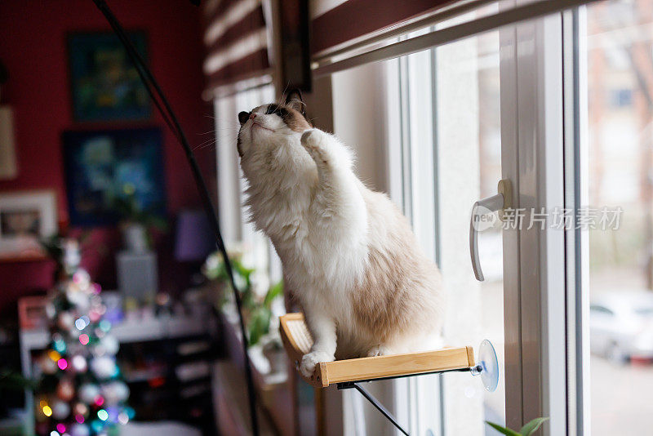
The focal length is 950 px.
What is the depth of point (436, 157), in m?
1.51
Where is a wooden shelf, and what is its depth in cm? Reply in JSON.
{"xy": [367, 366], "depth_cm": 116.6}
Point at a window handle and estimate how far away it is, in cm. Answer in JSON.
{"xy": [483, 211], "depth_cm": 119.9}
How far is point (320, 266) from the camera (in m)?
1.17
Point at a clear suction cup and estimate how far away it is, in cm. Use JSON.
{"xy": [487, 366], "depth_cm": 118.5}
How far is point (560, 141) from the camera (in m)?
1.16
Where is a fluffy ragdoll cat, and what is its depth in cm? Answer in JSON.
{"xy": [335, 242], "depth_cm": 114.7}
